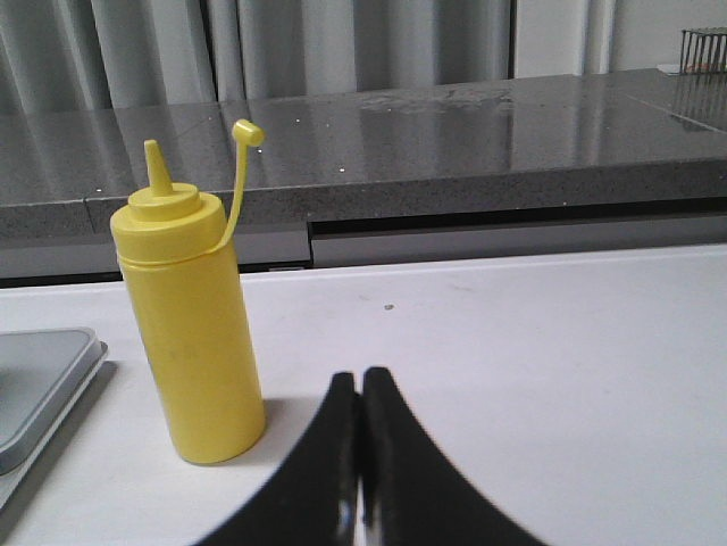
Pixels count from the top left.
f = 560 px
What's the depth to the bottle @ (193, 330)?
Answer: About 0.319 m.
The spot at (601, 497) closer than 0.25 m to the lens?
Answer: no
